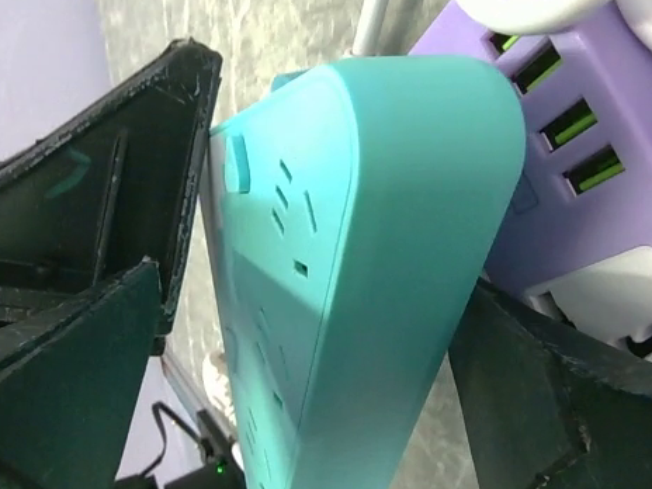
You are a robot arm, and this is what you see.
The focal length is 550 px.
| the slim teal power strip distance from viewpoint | 8.1 cm |
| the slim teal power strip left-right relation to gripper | right |
